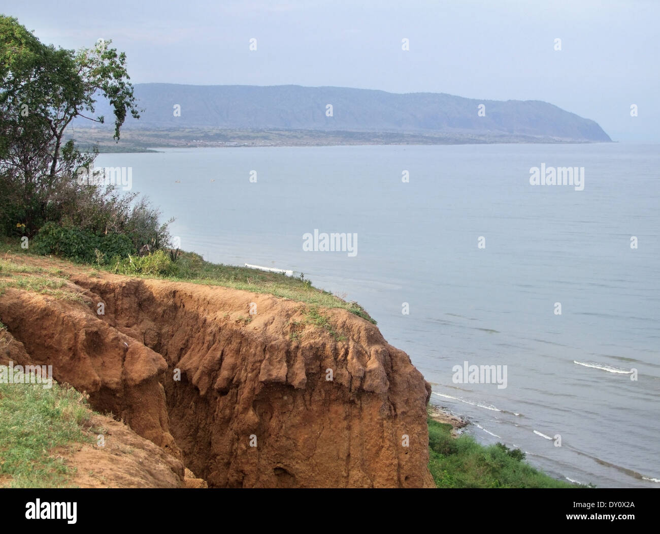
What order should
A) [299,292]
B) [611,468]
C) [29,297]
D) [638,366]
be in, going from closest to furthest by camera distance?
[29,297] < [299,292] < [611,468] < [638,366]

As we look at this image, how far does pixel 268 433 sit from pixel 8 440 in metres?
6.98

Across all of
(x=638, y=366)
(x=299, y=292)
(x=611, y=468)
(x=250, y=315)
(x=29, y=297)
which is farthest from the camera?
(x=638, y=366)

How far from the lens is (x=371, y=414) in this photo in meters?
13.8

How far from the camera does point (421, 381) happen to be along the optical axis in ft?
46.8

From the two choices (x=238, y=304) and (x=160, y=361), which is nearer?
(x=160, y=361)

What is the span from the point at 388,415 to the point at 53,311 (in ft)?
21.2

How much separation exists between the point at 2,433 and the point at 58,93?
1509cm

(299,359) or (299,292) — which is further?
(299,292)

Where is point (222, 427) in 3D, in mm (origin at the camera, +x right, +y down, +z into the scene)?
(-2186, 3266, 14328)

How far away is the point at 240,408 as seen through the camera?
548 inches

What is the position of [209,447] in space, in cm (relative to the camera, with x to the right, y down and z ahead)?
(-246, 369, 1436)

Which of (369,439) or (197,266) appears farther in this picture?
(197,266)

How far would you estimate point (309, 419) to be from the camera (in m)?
14.0

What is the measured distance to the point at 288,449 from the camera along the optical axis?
13.9 m

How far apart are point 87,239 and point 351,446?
9027 mm

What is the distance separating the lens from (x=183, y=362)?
568 inches

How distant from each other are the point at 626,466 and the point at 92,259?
17.0 m

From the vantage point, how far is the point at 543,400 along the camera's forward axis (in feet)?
89.5

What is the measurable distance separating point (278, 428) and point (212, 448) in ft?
4.89

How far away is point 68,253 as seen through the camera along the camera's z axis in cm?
1772

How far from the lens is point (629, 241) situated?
200 ft
